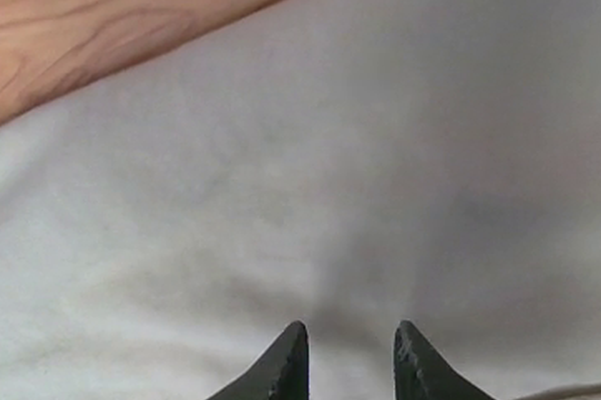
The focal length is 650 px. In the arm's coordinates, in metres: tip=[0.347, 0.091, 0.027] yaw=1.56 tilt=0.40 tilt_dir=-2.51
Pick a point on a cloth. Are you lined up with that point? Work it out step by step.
Cloth: at (580, 135)
Spot straight below the gripper: (360, 323)
Gap right in the picture: about 0.042 m
Gap up in the picture: about 0.051 m
Picture right, in the arm's axes = (cos(yaw), sin(yaw)) = (cos(1.56), sin(1.56)) = (0.011, 1.000)
Picture up, in the arm's axes = (-sin(yaw), cos(yaw)) = (-1.000, 0.011)
Move = gap right * picture right + gap up * picture up = 0.042 * (0.011, 1.000) + 0.051 * (-1.000, 0.011) = (-0.051, 0.043) m
Target = tip + move = (0.347, 0.091) + (-0.051, 0.043) = (0.296, 0.134) m
Distance to move = sqrt((-0.051)^2 + 0.043^2) = 0.067 m
Lined up (within 0.02 m)? 0.067 >= 0.02, so no
